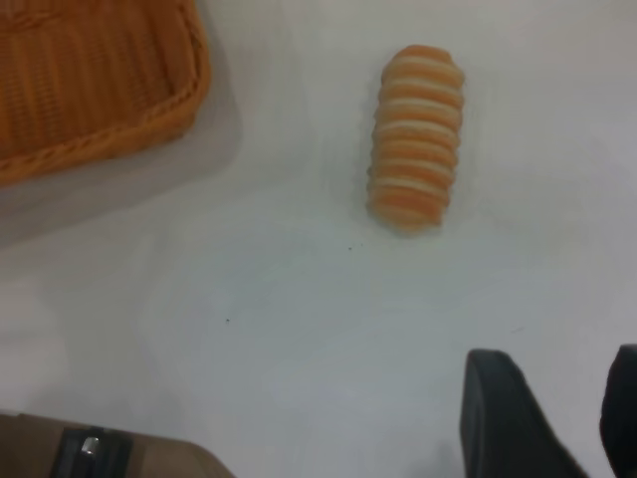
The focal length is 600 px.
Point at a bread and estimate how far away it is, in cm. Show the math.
Location: (416, 137)
Edges: (372, 134), (459, 143)
Size in pixels = sqrt((459 - 372)^2 + (143 - 134)^2) = 87 px
Physical size ≈ 6.3 cm
Depth = focal length * physical size / size in pixels = 600 * 6.3 / 87 = 43.4 cm
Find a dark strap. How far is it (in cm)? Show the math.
Location: (99, 450)
Edges: (57, 452), (130, 452)
Size in pixels = 130 - 57 = 73 px
Physical size ≈ 5.1 cm
Depth = focal length * physical size / size in pixels = 600 * 5.1 / 73 = 41.9 cm
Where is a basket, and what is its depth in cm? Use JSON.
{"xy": [90, 79], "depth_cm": 49.8}
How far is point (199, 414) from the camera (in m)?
0.421
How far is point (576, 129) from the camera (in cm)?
46.5
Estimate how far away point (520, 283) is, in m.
0.431
